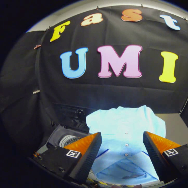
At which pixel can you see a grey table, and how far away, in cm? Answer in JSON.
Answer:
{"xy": [175, 128], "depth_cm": 18.1}

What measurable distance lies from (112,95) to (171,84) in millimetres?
538

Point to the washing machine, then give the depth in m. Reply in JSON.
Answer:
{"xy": [68, 136], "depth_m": 0.549}

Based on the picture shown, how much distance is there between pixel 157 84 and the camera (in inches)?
21.49

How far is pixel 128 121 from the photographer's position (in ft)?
0.927

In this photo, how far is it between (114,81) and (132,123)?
1.585 ft

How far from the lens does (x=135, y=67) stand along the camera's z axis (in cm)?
57.2

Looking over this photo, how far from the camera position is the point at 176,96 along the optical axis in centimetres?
50.2

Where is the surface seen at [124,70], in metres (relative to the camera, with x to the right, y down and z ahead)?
(0.223, -0.219, 0.619)

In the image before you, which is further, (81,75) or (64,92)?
(64,92)

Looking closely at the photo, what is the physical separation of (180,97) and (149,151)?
0.818 metres

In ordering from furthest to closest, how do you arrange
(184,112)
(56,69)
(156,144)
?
(56,69), (184,112), (156,144)

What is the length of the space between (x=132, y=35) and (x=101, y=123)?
0.724m

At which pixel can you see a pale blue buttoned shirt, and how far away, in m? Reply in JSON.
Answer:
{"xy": [124, 130], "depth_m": 0.246}

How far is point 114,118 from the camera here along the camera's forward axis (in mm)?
318

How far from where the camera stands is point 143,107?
32.1 centimetres

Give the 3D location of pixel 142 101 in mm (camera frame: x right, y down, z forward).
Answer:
(416, 71, 654)

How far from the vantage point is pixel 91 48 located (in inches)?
25.36

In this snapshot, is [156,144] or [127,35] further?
[127,35]

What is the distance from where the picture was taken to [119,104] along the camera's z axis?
2.455 feet
